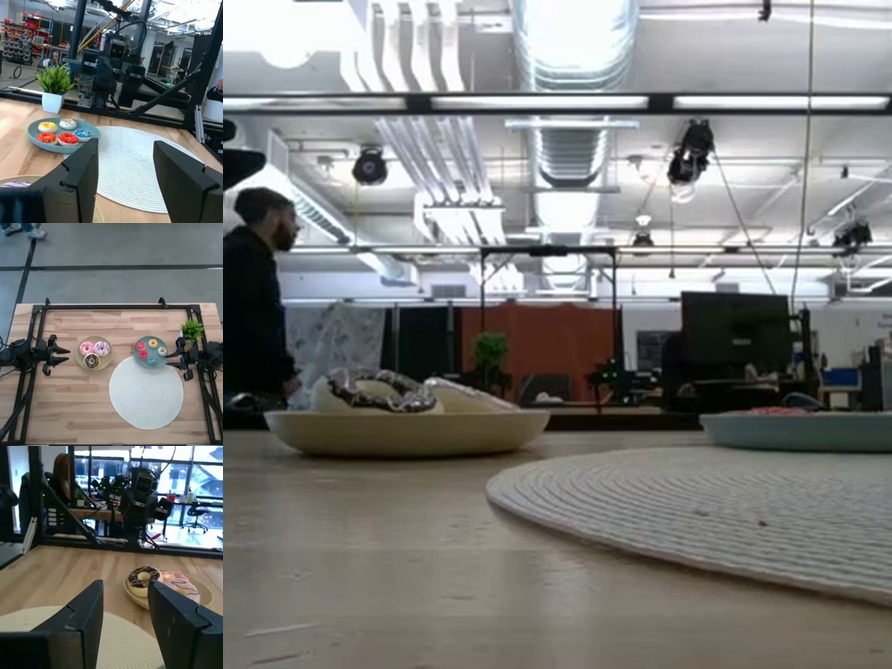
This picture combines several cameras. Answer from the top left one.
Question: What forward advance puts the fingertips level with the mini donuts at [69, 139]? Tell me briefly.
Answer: The mini donuts at [69, 139] is 0.270 m ahead.

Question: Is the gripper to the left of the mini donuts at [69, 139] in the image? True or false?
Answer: false

